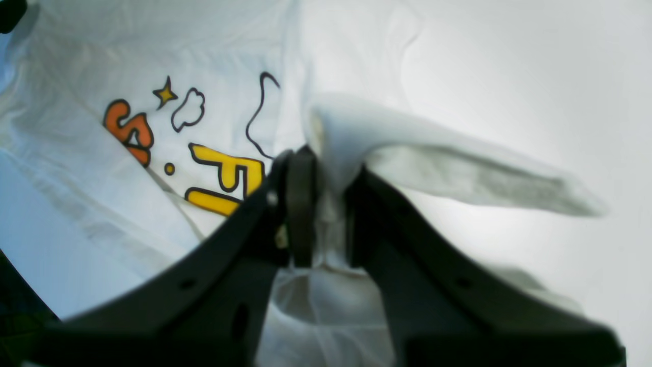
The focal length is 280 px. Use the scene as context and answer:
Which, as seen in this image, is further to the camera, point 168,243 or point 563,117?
point 168,243

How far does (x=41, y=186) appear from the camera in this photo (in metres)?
0.30

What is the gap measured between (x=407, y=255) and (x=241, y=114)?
191mm

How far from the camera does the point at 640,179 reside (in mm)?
144

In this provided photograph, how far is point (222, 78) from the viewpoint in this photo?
22.9 centimetres

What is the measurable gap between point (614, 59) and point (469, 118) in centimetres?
7.6

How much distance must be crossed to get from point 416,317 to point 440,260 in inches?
0.61

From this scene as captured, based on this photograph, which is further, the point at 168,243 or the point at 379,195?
the point at 168,243

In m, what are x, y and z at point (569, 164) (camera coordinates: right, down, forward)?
(0.135, -0.011, 0.154)

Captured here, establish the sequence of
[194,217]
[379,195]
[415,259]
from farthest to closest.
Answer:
[194,217]
[379,195]
[415,259]

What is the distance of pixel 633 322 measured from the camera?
5.62 inches

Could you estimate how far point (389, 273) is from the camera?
3.14 inches

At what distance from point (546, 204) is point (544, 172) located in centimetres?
1.8

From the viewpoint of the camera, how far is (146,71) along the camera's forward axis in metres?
0.26

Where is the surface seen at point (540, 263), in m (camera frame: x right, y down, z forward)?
(0.121, 0.045, 0.157)

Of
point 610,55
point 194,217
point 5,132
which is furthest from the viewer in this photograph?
point 5,132

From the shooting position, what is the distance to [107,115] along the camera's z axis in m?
0.27

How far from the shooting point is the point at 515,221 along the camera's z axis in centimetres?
15.6

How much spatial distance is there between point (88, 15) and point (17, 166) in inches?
7.71

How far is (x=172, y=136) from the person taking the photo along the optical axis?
244mm

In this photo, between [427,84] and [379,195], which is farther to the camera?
[427,84]

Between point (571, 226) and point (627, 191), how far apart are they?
3.2 cm

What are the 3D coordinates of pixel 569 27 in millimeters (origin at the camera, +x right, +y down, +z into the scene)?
(136, -87, 154)
